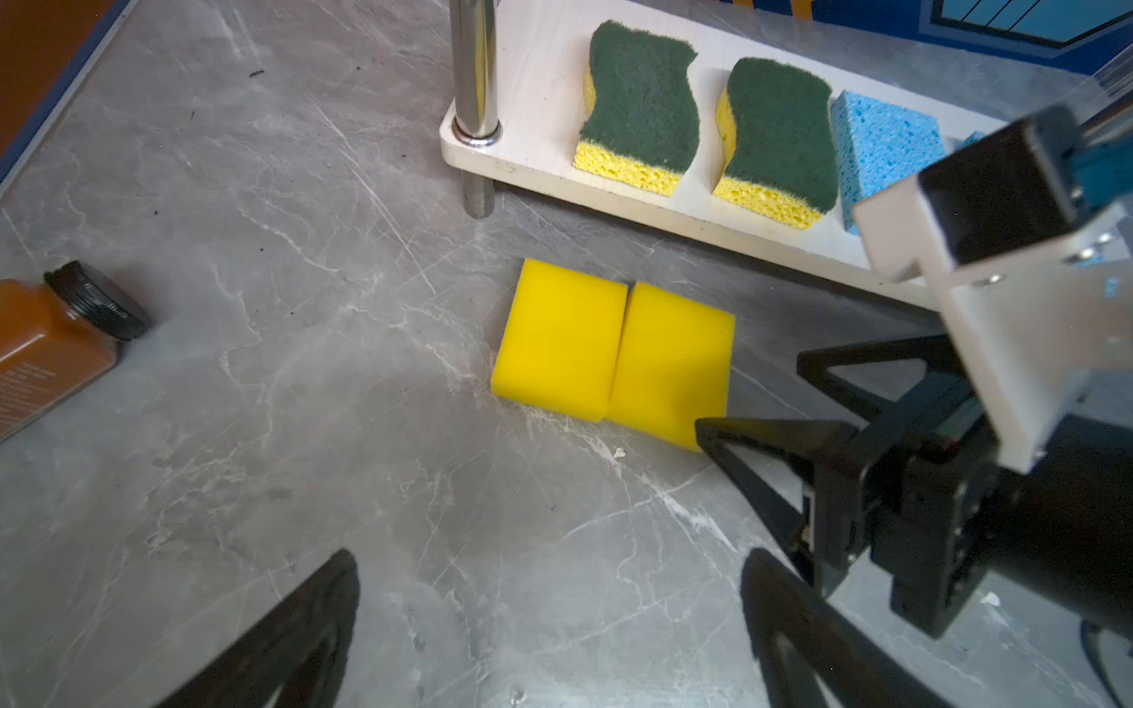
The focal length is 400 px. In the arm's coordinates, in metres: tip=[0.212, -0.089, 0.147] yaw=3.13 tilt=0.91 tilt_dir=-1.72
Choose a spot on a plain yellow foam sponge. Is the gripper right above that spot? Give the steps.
Plain yellow foam sponge: pixel (556, 360)
Going straight down, the gripper lands at: (507, 560)
Gap right in the picture ≈ 0.024 m
Gap up in the picture ≈ 0.101 m
Picture right, in the arm's axes = (cos(yaw), sin(yaw)) = (cos(3.13), sin(3.13)) = (-1.000, 0.012)
Picture up, in the arm's axes = (-sin(yaw), cos(yaw)) = (-0.012, -1.000)
Move = gap right · picture right + gap up · picture up = 0.024 · (-1.000, 0.012) + 0.101 · (-0.012, -1.000) = (-0.025, -0.101) m
New position = tip + move = (0.212, -0.089) + (-0.025, -0.101) = (0.187, -0.190) m
Distance to move = √((-0.025)² + (-0.101)²) = 0.104 m
Lined up (within 0.02 m)? 0.104 ≥ 0.02, so no
